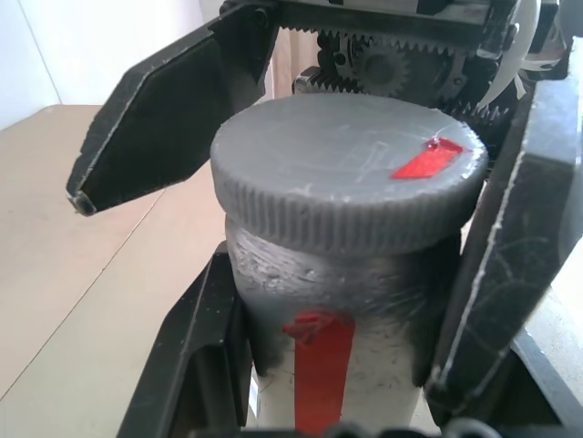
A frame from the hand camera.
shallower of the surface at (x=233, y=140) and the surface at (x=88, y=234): The surface at (x=233, y=140).
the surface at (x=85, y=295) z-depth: 31.4 cm.
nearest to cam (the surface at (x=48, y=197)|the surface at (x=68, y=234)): The surface at (x=68, y=234).
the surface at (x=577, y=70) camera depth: 6.4 cm.
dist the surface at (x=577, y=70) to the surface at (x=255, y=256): 6.8 cm.
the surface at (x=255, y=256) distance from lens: 5.9 cm.
